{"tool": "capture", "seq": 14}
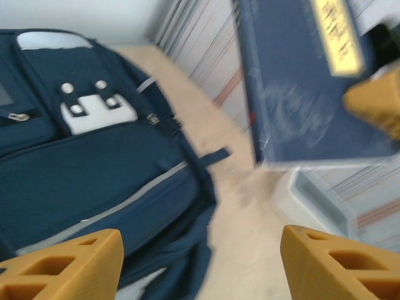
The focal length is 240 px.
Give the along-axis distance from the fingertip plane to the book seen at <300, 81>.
4.8 inches
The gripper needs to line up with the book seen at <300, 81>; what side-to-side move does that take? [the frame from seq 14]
3.0 inches right
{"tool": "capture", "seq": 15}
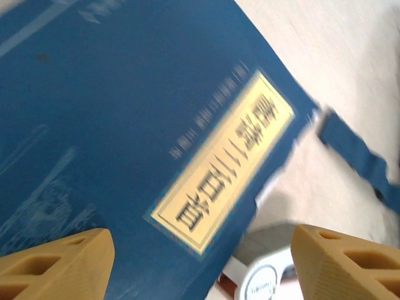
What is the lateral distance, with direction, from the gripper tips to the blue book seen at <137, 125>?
1.0 inches left
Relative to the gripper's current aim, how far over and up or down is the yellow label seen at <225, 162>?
0.5 inches right, 0.6 inches up
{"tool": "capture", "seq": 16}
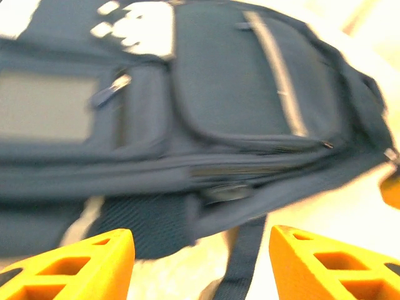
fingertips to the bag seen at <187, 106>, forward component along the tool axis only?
5.9 inches
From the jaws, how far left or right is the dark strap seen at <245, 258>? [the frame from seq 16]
1.7 inches right
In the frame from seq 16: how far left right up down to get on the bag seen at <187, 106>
0.4 inches left, 0.3 inches up
